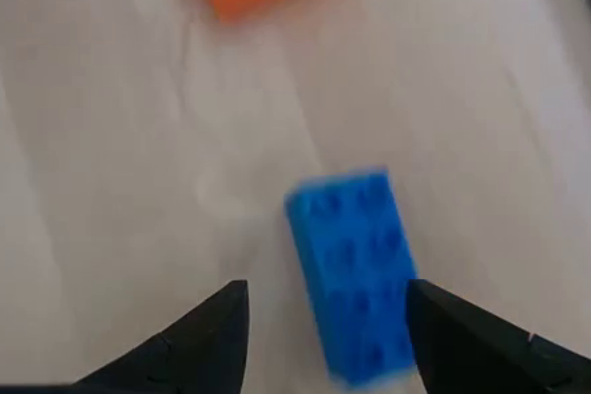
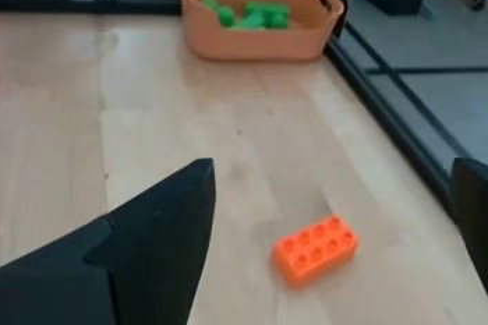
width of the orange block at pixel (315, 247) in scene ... 3.6 cm
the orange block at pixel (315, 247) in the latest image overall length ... 6.6 cm
